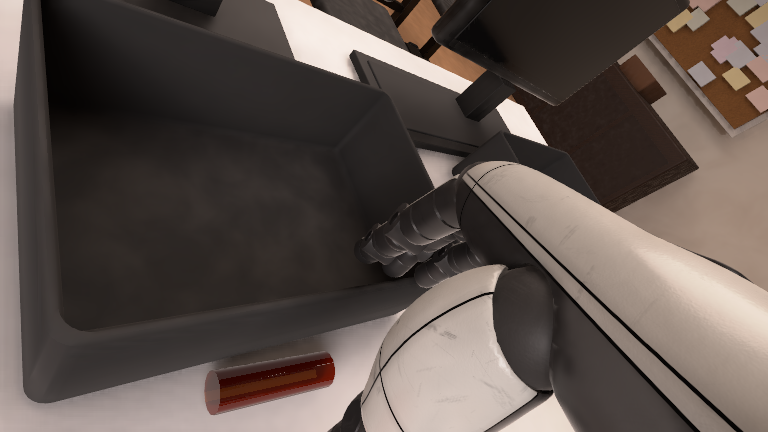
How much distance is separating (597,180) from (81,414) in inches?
160.60

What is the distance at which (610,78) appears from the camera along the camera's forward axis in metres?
3.600

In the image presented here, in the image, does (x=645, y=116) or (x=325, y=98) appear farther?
(x=645, y=116)

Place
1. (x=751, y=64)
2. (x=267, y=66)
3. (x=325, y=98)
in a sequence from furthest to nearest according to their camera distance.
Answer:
(x=751, y=64) → (x=325, y=98) → (x=267, y=66)

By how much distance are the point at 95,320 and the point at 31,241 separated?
0.266 feet

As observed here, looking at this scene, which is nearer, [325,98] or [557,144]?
[325,98]

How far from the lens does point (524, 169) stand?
144mm

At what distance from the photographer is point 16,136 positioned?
0.257m

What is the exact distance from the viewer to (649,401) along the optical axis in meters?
0.068

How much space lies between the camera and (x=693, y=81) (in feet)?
12.265

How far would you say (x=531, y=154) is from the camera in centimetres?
75.3

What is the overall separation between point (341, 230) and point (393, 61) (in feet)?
1.554

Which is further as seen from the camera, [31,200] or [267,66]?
[267,66]

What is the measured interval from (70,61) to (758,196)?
4884 millimetres

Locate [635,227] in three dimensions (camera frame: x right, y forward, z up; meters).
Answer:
(0.064, 0.101, -0.003)

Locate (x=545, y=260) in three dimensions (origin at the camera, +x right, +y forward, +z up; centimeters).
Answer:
(4.1, 10.1, -1.1)

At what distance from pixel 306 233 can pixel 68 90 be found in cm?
21.6

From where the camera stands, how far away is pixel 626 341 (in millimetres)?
75

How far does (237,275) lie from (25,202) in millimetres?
144

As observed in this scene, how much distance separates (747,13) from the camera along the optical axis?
3.450 m

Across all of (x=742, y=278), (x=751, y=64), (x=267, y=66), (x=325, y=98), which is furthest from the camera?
(x=751, y=64)

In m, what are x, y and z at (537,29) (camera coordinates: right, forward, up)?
(0.251, 0.646, 0.305)

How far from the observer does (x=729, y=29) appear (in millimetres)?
3532
